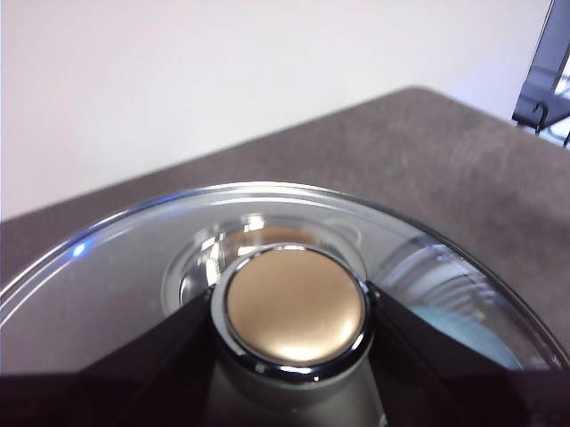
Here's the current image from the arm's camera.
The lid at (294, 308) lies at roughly 9.9 cm from the camera.
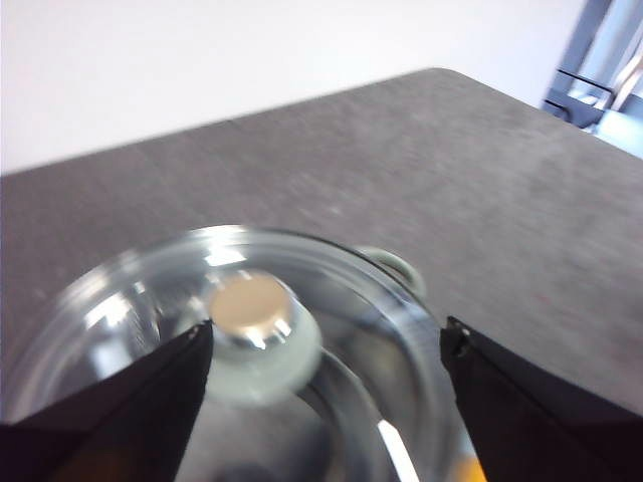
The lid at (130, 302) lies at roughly 29.6 cm from the camera.
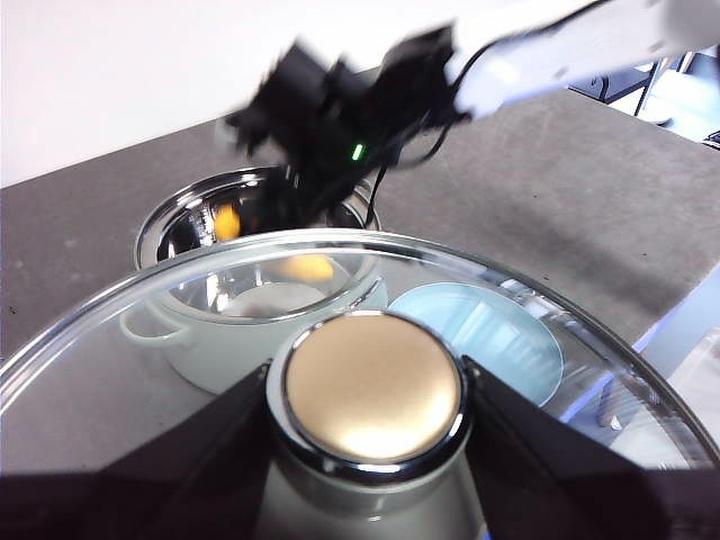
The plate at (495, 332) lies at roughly 17.7 cm from the camera.
